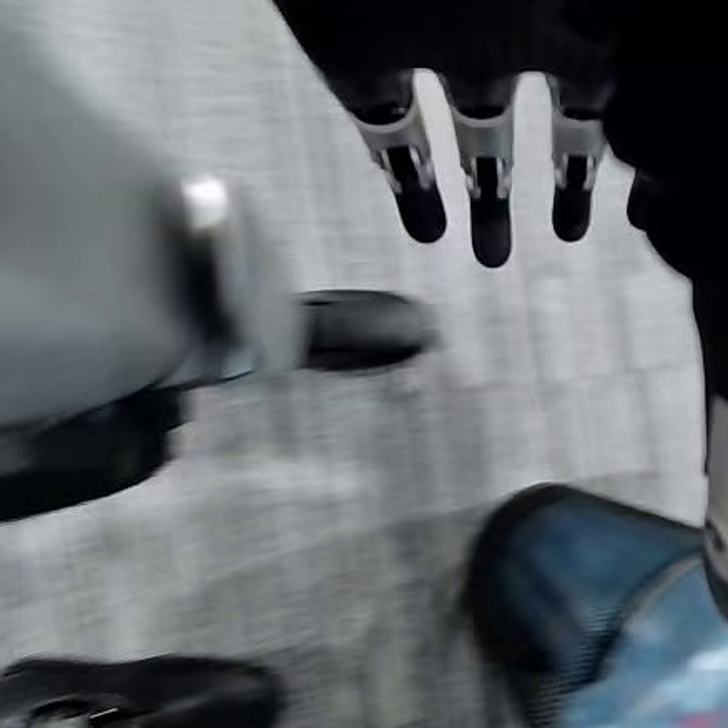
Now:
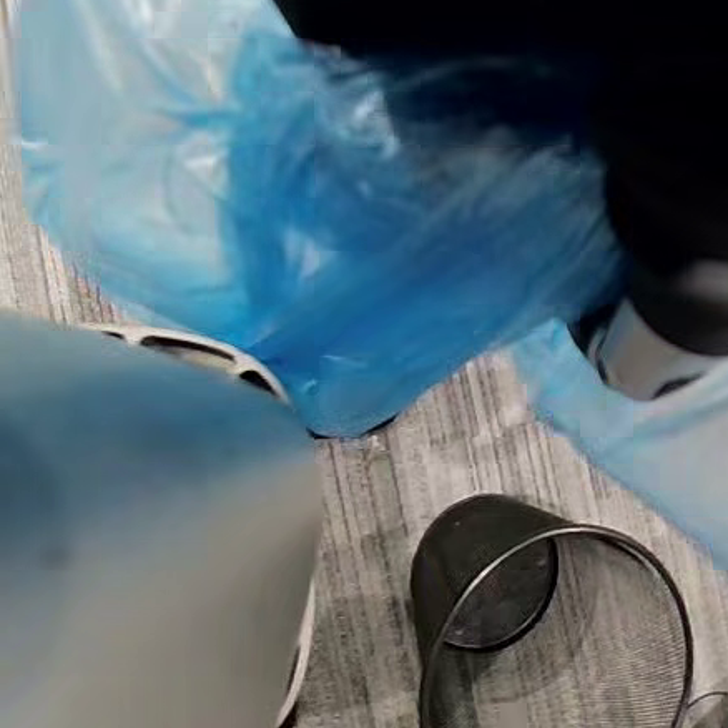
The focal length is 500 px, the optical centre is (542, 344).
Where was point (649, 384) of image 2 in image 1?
moved
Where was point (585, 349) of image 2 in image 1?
on the gripper
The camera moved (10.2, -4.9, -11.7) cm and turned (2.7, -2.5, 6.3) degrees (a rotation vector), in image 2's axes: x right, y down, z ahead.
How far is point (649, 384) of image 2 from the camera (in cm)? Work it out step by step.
In image 1: it moved, so can't triangulate
Estimated depth ≈ 9.3 cm
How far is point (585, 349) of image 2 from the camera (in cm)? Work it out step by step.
In image 1: it moves with the camera, so can't triangulate
Estimated depth ≈ 9.7 cm
